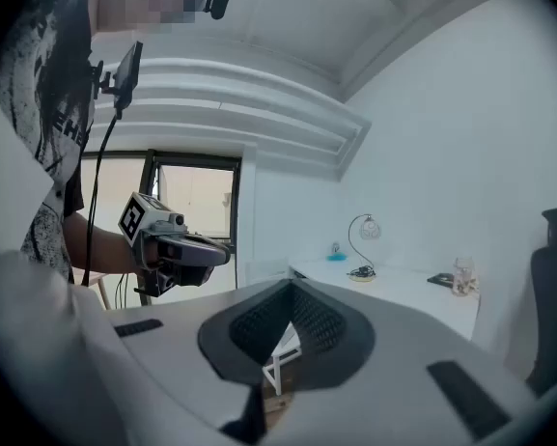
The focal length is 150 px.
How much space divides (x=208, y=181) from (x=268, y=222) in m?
0.76

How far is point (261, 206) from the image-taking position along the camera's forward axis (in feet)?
3.92

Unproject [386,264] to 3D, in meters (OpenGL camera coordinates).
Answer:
(0.819, -0.331, -0.939)

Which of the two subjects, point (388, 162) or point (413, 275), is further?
point (388, 162)

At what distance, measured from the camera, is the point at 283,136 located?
1253 millimetres

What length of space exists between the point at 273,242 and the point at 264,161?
2.324ft

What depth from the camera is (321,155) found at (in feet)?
4.63

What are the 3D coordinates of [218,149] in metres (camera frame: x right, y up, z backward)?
(-0.548, 0.653, -1.171)

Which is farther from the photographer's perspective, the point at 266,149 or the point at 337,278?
the point at 266,149

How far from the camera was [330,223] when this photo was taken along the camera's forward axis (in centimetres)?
142.2

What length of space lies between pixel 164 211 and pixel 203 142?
114.1 cm

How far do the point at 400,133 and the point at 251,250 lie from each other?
4.726ft

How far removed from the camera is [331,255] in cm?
139.2

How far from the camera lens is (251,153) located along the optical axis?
1.12m

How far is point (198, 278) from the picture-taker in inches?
10.06

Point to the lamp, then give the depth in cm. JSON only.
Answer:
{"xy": [370, 228], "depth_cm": 72.8}

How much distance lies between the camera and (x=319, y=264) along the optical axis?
47.41 inches

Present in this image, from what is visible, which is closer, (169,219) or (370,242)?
(169,219)
